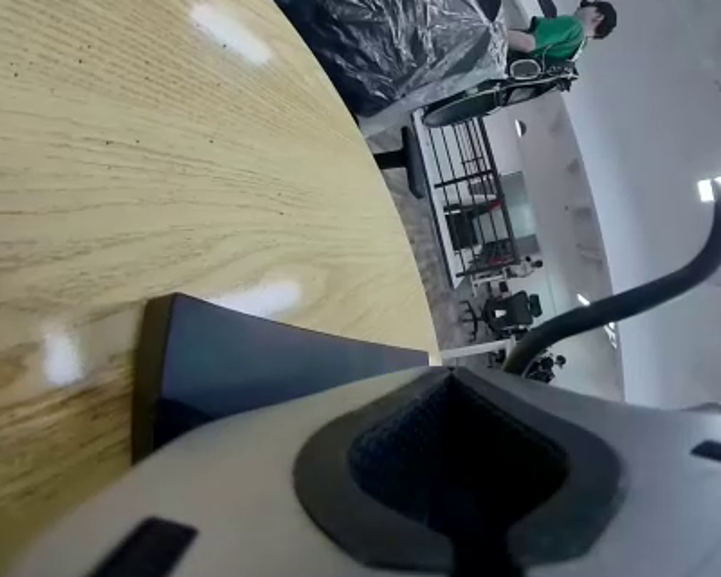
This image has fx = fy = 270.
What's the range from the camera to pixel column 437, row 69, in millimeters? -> About 643 millimeters.
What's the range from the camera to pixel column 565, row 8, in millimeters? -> About 1791 millimeters.
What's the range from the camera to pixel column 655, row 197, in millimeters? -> About 1928 millimeters.
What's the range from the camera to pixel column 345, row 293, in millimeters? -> About 205 millimeters.
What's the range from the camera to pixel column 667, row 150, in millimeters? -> About 1644 millimeters.
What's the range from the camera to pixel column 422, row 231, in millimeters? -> About 2820 millimeters.
